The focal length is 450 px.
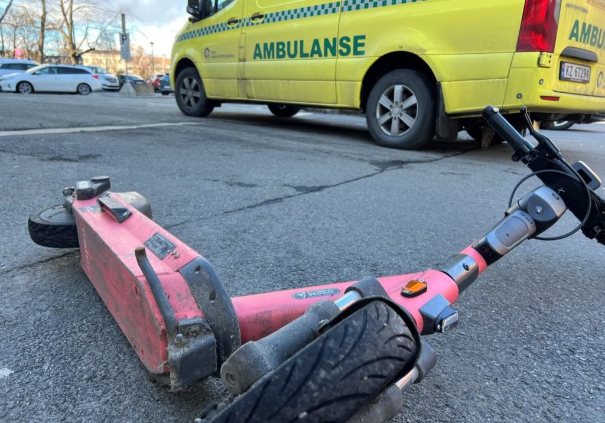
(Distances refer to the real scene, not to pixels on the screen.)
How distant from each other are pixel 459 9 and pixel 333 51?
1.48 meters

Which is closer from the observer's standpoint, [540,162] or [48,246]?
[540,162]

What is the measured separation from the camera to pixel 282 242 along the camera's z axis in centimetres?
200

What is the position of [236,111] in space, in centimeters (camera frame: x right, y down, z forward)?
(-143, -215, 959)

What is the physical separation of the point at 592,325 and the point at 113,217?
1.50 meters

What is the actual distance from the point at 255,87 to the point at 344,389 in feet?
19.1

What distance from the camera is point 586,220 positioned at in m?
1.28

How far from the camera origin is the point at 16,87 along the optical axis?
18578 millimetres

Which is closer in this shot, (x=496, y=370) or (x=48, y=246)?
(x=496, y=370)

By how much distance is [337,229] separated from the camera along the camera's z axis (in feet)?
7.27

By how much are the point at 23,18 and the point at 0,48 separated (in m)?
15.7

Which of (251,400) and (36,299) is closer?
(251,400)

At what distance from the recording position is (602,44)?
13.6 feet

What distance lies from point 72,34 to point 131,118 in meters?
38.3

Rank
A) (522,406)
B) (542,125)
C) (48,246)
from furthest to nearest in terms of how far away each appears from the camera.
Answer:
(542,125) → (48,246) → (522,406)

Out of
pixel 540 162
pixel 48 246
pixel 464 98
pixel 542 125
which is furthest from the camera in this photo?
pixel 542 125

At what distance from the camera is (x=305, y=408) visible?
0.60m

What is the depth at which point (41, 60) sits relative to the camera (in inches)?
1501

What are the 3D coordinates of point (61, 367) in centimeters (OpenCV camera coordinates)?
(-59, 38, 109)

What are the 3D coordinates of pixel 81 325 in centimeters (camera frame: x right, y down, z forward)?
(-63, 32, 126)

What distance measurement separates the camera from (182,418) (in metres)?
0.95

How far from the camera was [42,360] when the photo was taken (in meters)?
1.11

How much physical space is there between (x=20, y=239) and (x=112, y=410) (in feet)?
4.00
